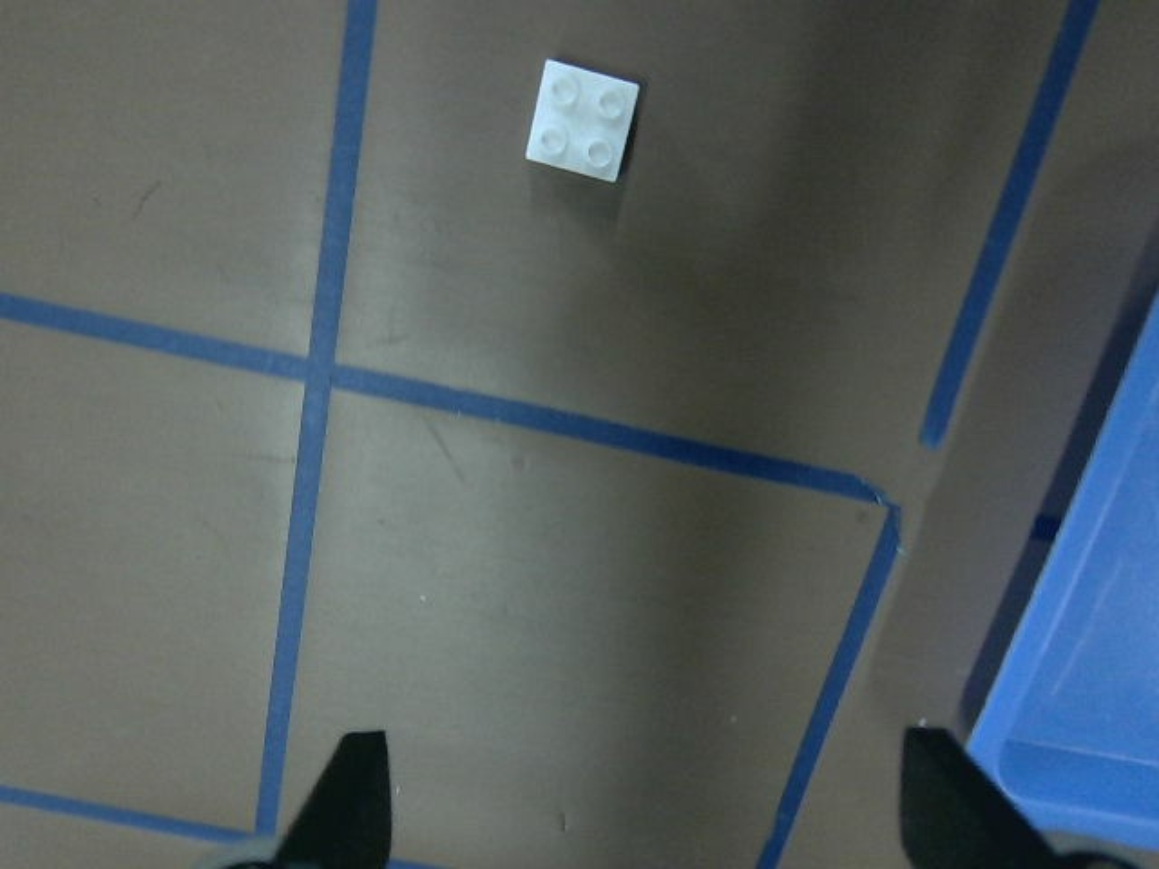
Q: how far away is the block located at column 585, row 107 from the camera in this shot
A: 28.0 centimeters
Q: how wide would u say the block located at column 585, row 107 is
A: 3.1 centimeters
